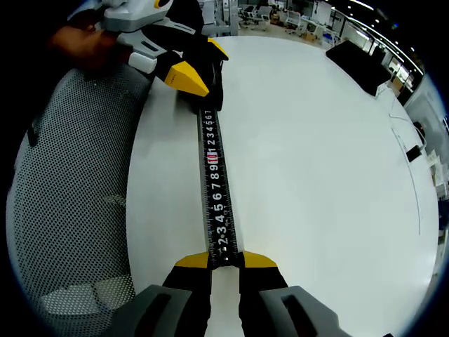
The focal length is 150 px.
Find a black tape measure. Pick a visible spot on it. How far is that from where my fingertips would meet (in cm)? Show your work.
Where the fingertips would meet: pixel (230, 245), depth ≈ 12.5 cm
Black tape measure: pixel (219, 215), depth ≈ 11.9 cm
Ahead = object depth − fingertip depth = 11.9 − 12.5 = -0.6 cm
Right of the fingertips ≈ -0.9 cm
Down from the fingertips ≈ -3.1 cm
Distance = √(ahead² + right² + down²) = √((-0.6)² + (-0.9)² + (-3.1)²) = 3.3 cm
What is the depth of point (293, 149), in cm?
15.9
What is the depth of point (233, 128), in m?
0.171
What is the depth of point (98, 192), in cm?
13.8
